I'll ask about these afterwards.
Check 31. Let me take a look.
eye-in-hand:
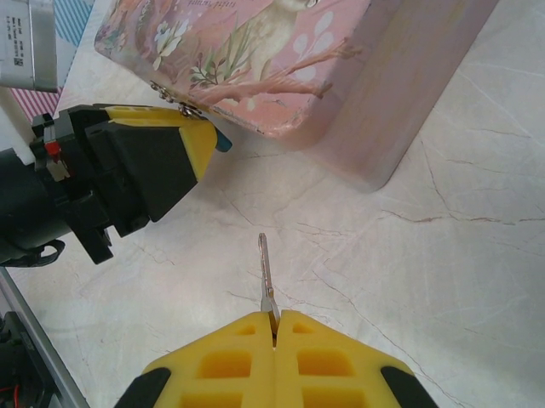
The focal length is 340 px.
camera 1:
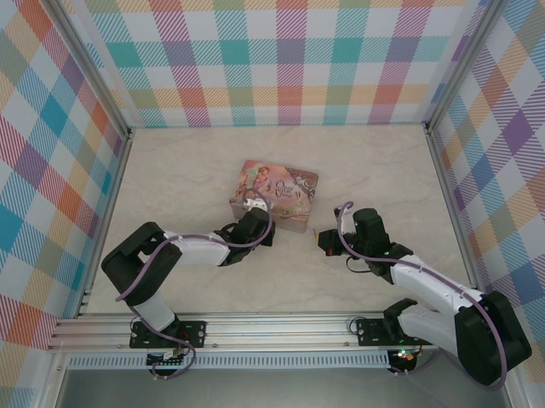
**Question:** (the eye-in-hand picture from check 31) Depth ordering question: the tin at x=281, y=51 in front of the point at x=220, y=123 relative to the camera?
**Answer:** Yes

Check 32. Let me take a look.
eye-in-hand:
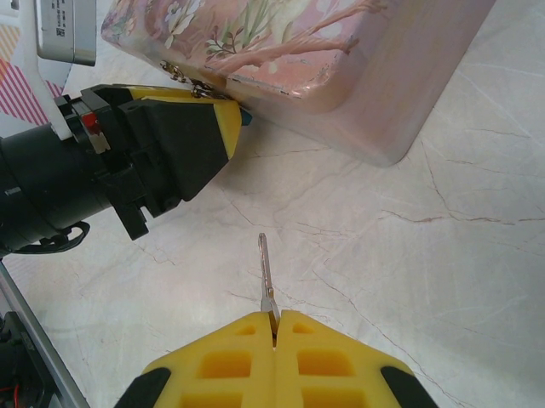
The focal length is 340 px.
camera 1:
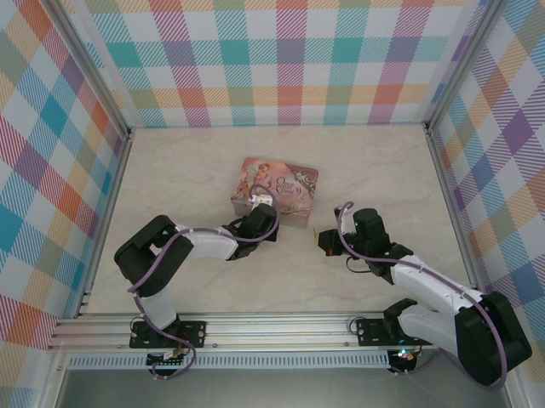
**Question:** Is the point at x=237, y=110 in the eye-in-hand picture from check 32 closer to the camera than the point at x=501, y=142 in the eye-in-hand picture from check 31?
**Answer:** No

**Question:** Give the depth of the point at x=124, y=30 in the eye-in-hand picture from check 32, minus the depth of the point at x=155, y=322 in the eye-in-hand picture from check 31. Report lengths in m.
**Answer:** -0.044 m

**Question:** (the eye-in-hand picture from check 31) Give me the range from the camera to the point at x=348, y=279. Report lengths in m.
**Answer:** Approximately 0.179 m

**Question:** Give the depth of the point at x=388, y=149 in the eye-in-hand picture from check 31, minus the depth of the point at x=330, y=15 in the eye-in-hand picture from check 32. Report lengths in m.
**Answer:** 0.047 m

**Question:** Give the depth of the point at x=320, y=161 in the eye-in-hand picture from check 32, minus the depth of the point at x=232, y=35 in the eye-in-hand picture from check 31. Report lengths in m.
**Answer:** 0.059 m

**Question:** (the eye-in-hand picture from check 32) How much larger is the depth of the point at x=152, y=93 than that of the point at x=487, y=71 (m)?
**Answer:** Approximately 0.060 m

